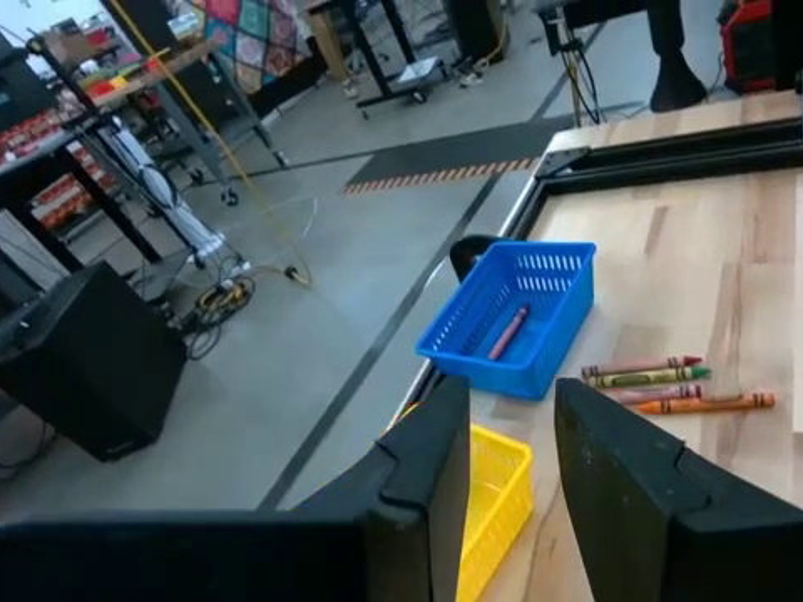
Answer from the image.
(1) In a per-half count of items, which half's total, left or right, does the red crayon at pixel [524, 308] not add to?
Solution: Left
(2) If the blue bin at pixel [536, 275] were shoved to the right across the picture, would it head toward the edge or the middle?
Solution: The edge
